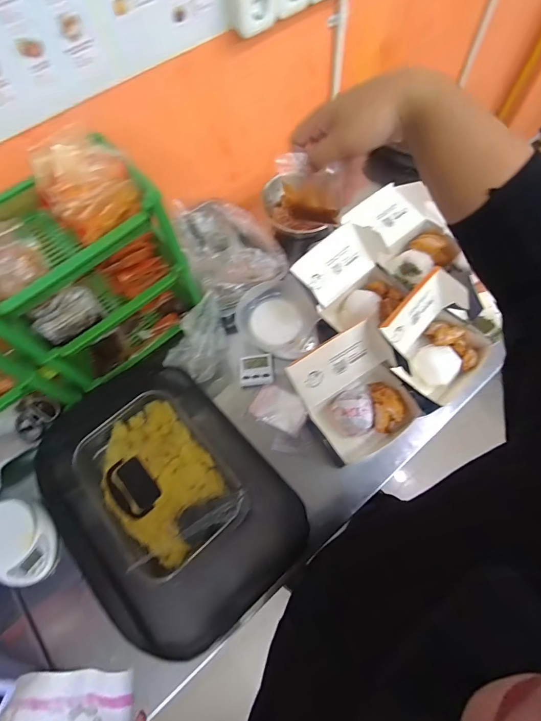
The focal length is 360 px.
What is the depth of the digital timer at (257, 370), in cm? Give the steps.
Opposite edges: (239, 370), (274, 370)
Physical span: about 7.3 cm
Span in the image = 274 - 239 = 35 px
Depth = focal length * physical span / span in the image = 360 * 7.3 / 35 = 75.1 cm
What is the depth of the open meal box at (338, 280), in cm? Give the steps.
Opposite edges: (315, 299), (381, 238)
Physical span: about 18.9 cm
Span in the image = sqrt((381 - 315)^2 + (299 - 238)^2) = 90 px
Depth = focal length * physical span / span in the image = 360 * 18.9 / 90 = 75.6 cm
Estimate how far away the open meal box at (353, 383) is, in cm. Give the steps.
Opposite edges: (325, 343), (390, 443)
Physical span: about 21.9 cm
Span in the image = sqrt((390 - 325)^2 + (443 - 343)^2) = 119 px
Depth = focal length * physical span / span in the image = 360 * 21.9 / 119 = 66.3 cm
